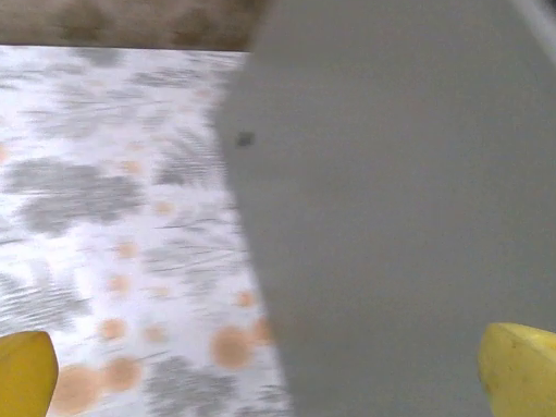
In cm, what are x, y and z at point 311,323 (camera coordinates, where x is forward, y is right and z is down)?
(37.8, 2.9, 10.1)

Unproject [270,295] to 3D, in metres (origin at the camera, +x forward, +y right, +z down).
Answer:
(0.439, -0.008, 0.089)

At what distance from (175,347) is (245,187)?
17.9 centimetres

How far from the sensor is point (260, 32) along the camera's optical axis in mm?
410

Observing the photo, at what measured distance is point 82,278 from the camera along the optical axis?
1.281 feet

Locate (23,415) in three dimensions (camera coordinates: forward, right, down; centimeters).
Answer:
(8.3, -5.1, 4.1)

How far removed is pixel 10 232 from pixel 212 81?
31.8cm

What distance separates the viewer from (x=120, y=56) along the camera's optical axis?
521 millimetres

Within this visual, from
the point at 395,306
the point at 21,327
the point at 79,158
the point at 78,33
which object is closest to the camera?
the point at 395,306

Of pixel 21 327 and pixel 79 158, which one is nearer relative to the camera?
pixel 21 327

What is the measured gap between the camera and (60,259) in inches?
15.32

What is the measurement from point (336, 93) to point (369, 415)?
9.54 inches

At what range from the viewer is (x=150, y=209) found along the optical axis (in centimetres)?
45.1

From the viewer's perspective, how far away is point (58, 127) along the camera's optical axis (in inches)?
17.45

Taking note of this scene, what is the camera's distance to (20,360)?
82 millimetres

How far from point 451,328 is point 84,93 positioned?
444 mm

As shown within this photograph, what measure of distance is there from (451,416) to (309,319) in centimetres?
14.5

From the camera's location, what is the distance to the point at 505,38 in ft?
0.69

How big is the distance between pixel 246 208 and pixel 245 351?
14.9 centimetres

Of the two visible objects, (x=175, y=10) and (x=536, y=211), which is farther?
(x=175, y=10)

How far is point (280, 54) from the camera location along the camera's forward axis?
0.38m

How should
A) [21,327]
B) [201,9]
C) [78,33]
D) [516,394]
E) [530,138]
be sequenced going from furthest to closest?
[201,9], [78,33], [21,327], [530,138], [516,394]

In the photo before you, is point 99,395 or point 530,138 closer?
point 530,138
